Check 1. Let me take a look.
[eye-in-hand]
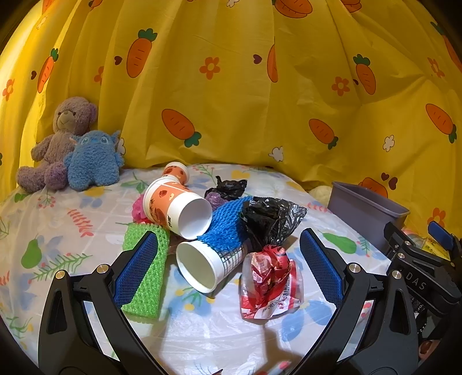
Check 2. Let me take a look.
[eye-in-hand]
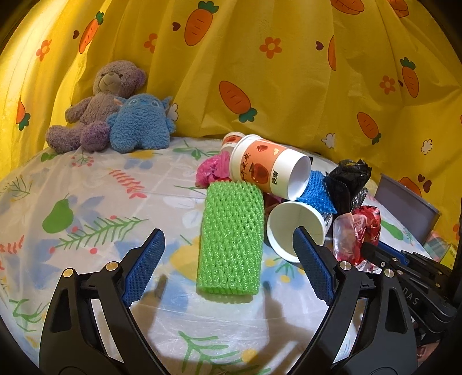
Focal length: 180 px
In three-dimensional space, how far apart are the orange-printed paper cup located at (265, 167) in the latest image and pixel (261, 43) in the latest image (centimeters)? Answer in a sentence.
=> The distance of the orange-printed paper cup located at (265, 167) in the latest image from pixel (261, 43) in the latest image is about 52.9 centimeters.
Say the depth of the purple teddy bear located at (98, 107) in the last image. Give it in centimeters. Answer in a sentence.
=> The estimated depth of the purple teddy bear located at (98, 107) in the last image from the camera is 40.7 centimeters.
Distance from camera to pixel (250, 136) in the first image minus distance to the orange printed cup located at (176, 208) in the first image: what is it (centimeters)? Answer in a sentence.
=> Relative to the camera, pixel (250, 136) in the first image is deeper than the orange printed cup located at (176, 208) in the first image by 36.6 centimeters.
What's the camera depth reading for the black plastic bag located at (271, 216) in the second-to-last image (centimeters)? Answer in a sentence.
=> The range from the camera to the black plastic bag located at (271, 216) in the second-to-last image is 21.7 centimeters.
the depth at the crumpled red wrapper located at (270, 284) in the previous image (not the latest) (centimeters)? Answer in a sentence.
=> From the lens, the crumpled red wrapper located at (270, 284) in the previous image (not the latest) is about 15.7 centimeters away.
